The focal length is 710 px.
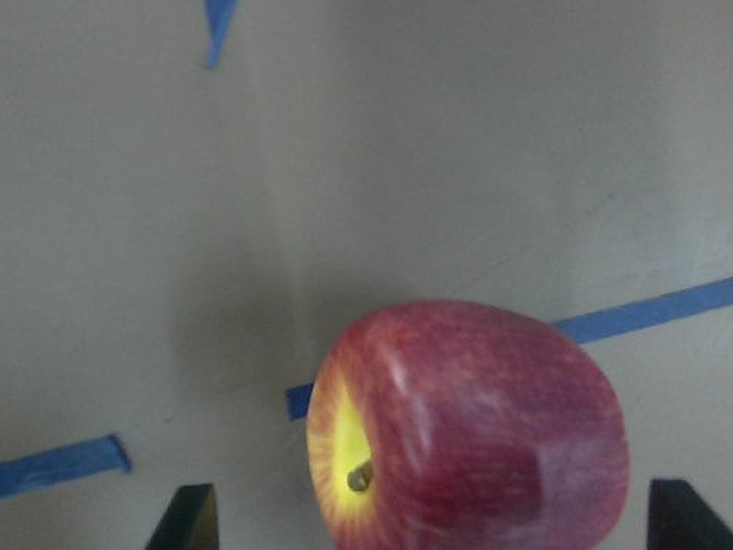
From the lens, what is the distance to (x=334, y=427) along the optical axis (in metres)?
0.18

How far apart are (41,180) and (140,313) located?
0.145 feet

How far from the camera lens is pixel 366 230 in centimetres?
21.3

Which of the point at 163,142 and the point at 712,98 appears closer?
the point at 163,142

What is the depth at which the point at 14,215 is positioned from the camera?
0.19m

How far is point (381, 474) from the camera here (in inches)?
6.43

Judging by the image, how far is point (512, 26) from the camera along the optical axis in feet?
0.71

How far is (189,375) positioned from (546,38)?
150 mm

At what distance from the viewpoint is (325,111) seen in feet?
0.67

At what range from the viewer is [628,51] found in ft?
0.75

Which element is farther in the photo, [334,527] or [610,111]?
[610,111]

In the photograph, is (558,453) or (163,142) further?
(163,142)

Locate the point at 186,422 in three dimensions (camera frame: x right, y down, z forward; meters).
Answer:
(-0.052, 0.043, 0.206)

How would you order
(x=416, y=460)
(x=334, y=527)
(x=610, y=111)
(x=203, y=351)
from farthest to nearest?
(x=610, y=111)
(x=203, y=351)
(x=334, y=527)
(x=416, y=460)

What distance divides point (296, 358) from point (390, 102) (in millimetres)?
82

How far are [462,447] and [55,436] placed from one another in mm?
115

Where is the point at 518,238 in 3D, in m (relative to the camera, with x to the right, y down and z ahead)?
(0.049, -0.012, 0.227)

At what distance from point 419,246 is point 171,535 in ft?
0.39

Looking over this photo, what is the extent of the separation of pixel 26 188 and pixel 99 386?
5.7cm

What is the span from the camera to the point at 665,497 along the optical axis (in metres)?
0.14

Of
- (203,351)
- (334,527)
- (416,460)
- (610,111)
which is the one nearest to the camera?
(416,460)

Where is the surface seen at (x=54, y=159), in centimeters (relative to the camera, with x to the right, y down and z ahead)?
(-8.3, -3.1, 18.8)

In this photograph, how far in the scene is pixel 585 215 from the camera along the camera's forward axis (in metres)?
0.23
